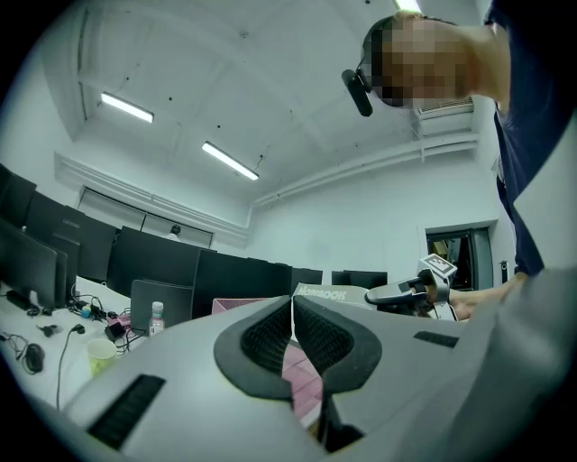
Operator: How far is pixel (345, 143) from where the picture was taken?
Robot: Roughly 2.084 metres.
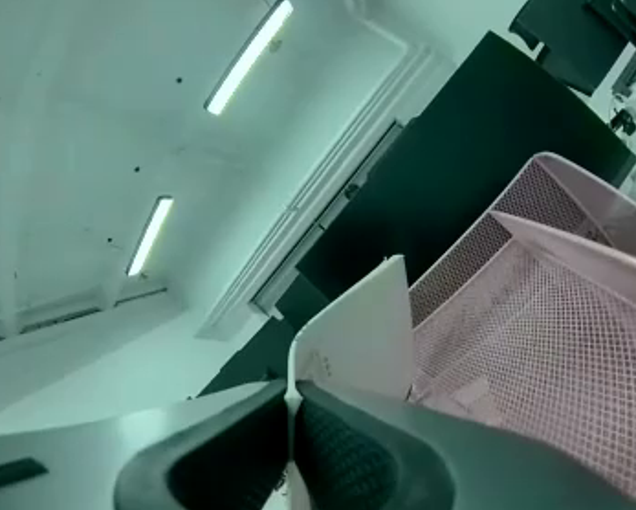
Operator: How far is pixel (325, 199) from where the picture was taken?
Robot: Roughly 3.403 metres.
